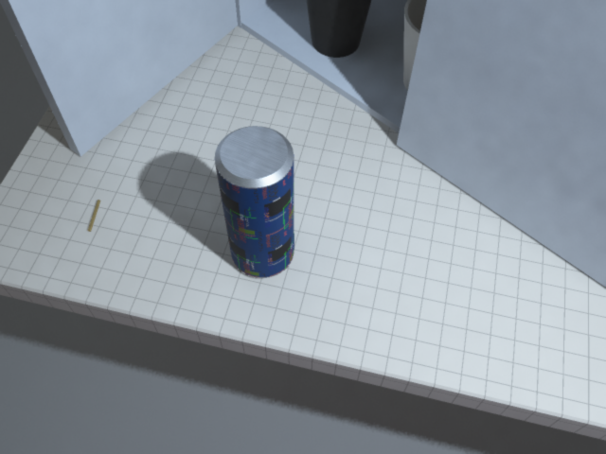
The real width of the can at (x=258, y=199) is roughly 5.1 centimeters.
